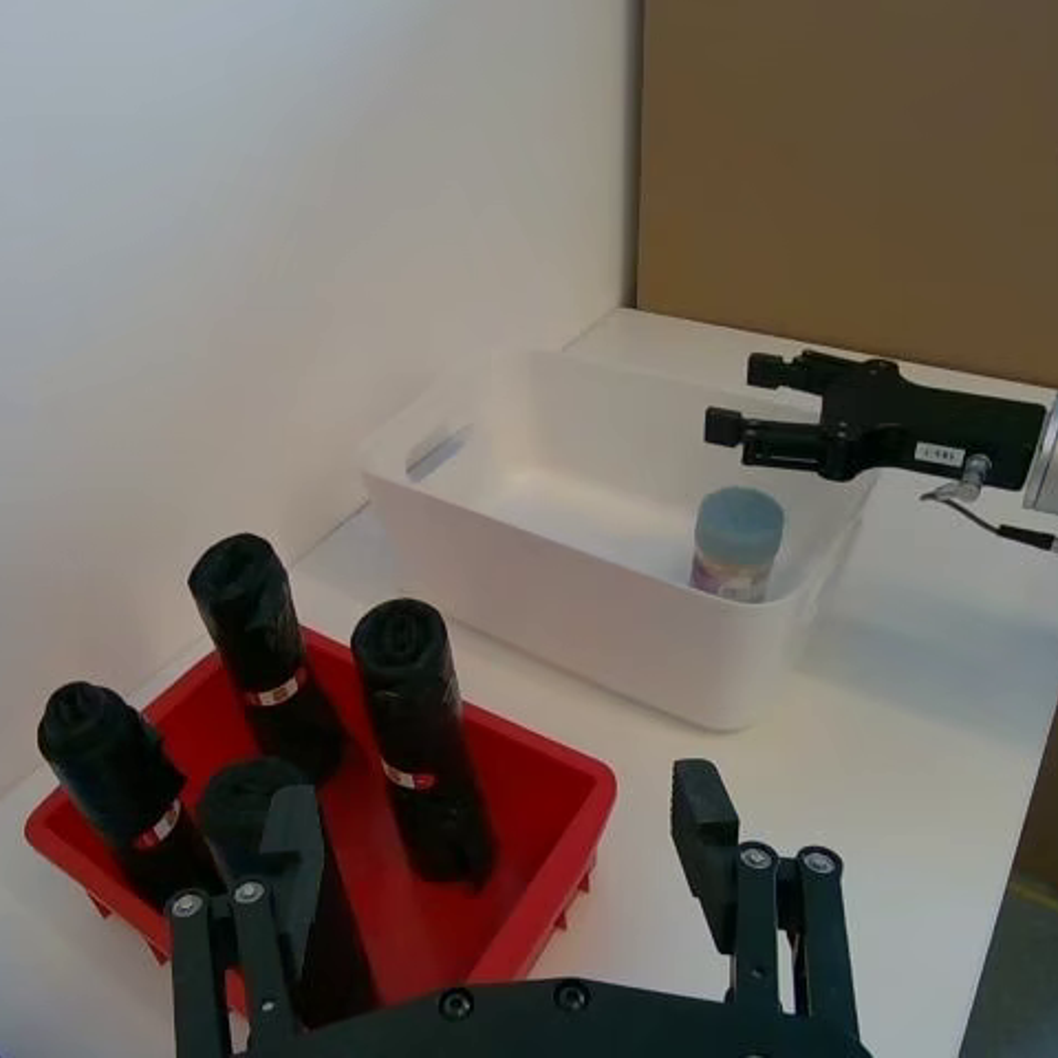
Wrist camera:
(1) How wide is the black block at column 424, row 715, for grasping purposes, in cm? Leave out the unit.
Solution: 3.9
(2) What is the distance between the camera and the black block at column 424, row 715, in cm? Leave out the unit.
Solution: 36.8
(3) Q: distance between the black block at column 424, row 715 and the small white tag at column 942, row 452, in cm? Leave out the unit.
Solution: 27.2
